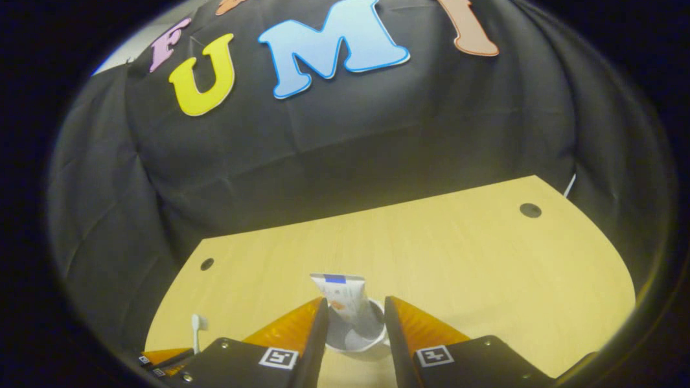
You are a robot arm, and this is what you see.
Measured from the camera, point (333, 74) is seventeen inches away.
Depth comparison of point (215, 135) and point (313, 53): the farther is point (215, 135).
Relative to the camera, point (431, 86) sits at a depth of sixteen inches.
